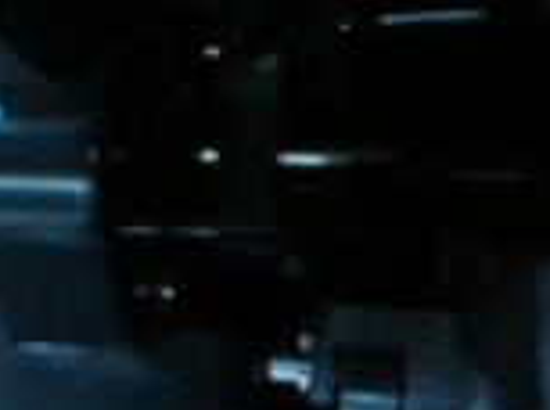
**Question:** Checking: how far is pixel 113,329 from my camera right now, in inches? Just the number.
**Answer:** 3.6

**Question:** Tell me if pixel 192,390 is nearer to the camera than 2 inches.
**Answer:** no

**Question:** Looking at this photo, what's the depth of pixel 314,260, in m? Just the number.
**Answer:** 0.099

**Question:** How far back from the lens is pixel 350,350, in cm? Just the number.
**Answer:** 8.8

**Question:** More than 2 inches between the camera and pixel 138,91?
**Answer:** yes

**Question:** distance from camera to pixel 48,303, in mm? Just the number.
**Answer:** 87

